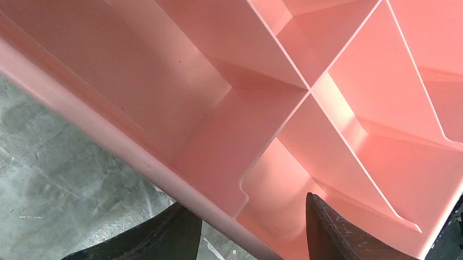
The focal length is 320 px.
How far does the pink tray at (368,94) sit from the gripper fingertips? Around 10.4 centimeters, I'd say.
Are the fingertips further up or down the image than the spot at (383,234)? In the image, the fingertips appear further up.
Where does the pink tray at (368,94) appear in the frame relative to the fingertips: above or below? In the frame, the pink tray at (368,94) is above the fingertips.
